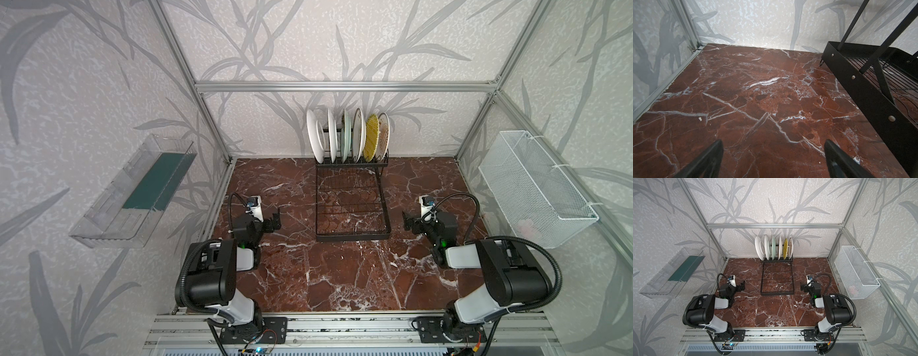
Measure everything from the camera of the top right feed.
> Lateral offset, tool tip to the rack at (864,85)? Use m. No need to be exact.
right: 0.17 metres
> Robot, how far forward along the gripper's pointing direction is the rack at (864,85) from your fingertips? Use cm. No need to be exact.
11 centimetres
